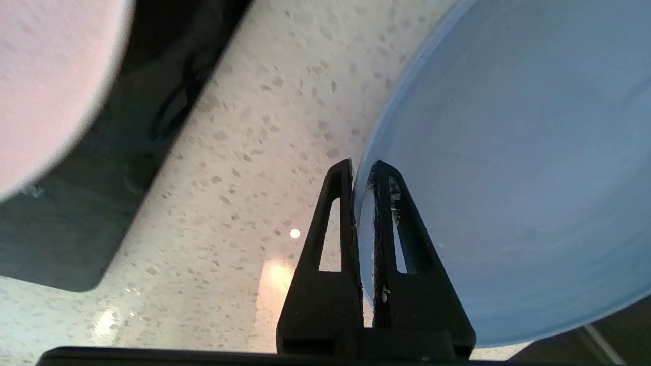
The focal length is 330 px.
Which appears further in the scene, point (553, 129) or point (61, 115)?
point (553, 129)

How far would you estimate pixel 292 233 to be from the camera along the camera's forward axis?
207 millimetres

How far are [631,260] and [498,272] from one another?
3.56 inches

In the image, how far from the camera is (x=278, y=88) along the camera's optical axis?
6.05 inches

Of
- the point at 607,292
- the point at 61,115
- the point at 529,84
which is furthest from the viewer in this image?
the point at 607,292

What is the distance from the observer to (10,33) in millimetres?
116

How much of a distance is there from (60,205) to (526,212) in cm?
27.8

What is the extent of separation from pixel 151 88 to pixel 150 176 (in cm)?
4.7

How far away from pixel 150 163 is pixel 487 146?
18.3cm

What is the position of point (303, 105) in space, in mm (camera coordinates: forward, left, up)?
(160, 11, 40)

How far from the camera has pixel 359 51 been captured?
151 millimetres

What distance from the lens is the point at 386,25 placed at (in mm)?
146

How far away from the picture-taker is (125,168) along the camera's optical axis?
164mm

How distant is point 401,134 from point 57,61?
14.8 cm

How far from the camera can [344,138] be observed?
6.83 inches

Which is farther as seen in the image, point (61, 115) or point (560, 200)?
point (560, 200)

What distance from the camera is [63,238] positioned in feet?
0.59

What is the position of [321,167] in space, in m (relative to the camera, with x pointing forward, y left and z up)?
(0.181, 0.003, 0.011)

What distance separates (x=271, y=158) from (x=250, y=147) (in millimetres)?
12

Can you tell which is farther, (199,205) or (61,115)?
(199,205)

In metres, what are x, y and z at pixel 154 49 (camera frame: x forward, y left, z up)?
(0.138, 0.073, 0.058)

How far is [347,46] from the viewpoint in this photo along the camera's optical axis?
0.489 ft

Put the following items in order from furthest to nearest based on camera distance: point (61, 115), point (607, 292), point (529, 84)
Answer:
point (607, 292)
point (529, 84)
point (61, 115)
